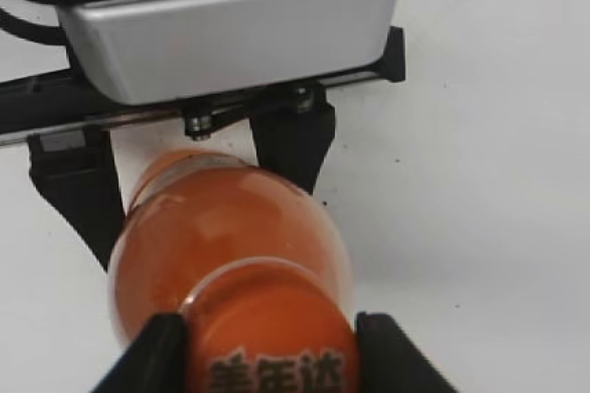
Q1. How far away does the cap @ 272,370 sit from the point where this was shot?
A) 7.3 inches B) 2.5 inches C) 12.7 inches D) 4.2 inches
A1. D

